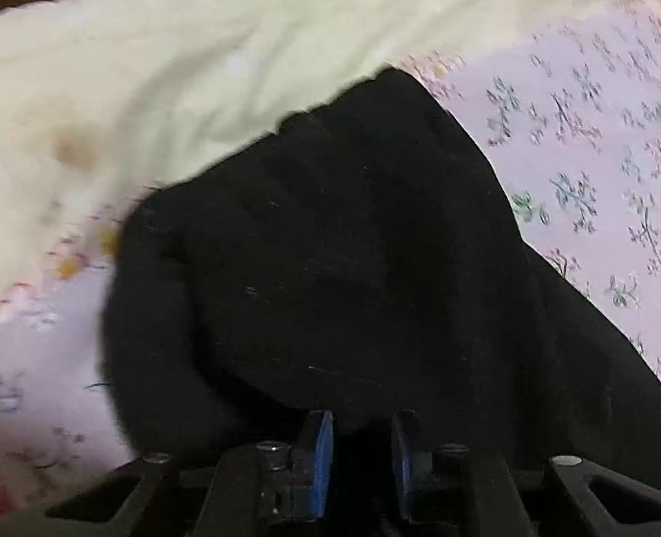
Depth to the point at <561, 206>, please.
I'd estimate 12.2 in.
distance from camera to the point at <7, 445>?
5.4 in from the camera.
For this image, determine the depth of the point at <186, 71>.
That's 8.5 in.
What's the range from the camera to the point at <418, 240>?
Approximately 7.1 in.
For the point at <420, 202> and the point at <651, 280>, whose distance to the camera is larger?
I think the point at <651, 280>.
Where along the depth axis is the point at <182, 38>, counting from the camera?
The depth is 8.4 in.
